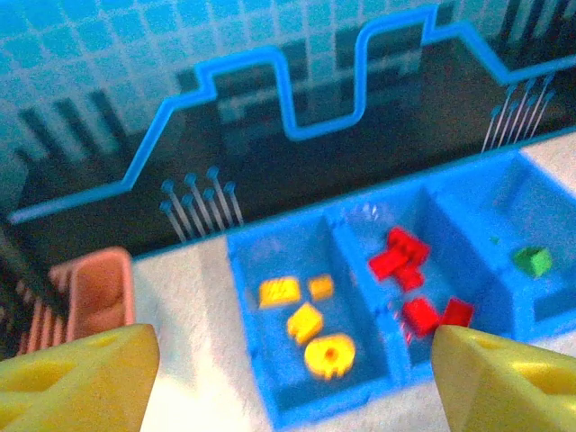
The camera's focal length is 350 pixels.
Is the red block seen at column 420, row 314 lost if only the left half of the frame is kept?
yes

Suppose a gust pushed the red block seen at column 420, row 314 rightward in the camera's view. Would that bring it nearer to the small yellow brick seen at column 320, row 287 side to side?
no

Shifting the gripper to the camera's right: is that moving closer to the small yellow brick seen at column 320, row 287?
yes

